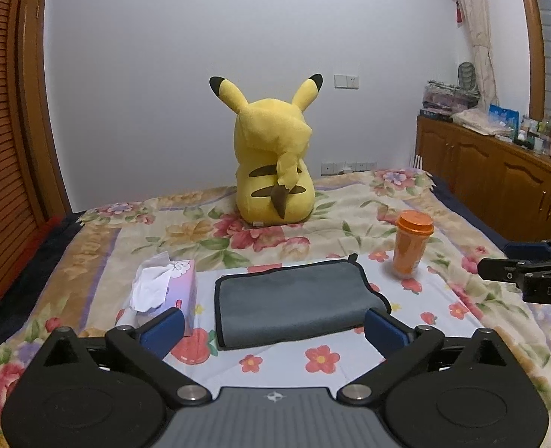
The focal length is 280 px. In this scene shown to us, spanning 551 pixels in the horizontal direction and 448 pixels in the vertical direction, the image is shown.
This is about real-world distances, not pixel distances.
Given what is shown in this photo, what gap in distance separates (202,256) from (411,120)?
1.755 metres

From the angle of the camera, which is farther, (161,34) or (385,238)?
(161,34)

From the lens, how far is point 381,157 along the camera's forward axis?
182.8 cm

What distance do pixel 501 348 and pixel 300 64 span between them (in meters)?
1.727

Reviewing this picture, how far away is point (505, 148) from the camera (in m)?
1.011

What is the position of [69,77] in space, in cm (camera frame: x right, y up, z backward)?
(-126.1, 93.4, -118.9)

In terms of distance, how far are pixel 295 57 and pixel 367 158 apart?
828 mm

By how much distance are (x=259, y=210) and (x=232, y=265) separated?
0.601 feet

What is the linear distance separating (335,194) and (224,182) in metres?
0.947

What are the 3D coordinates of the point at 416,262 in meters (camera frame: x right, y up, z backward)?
(0.284, -0.073, -0.507)

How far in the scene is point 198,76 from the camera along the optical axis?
1.405m

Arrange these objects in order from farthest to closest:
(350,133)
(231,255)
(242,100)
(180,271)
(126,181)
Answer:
1. (350,133)
2. (126,181)
3. (242,100)
4. (231,255)
5. (180,271)

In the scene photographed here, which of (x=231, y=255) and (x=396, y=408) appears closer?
(x=396, y=408)

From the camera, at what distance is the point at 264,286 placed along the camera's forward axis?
51.1 cm

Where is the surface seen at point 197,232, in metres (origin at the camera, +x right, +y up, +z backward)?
(-0.221, -0.023, -0.769)

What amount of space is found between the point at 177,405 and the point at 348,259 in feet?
1.891

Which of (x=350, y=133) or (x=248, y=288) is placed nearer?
(x=248, y=288)

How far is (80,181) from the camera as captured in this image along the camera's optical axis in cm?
151.1

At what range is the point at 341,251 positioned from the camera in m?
0.660

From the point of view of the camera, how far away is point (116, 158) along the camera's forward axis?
151.1cm

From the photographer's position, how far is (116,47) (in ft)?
3.928

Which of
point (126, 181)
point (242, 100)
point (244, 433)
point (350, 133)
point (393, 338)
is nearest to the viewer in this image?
point (244, 433)

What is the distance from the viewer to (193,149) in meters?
1.592
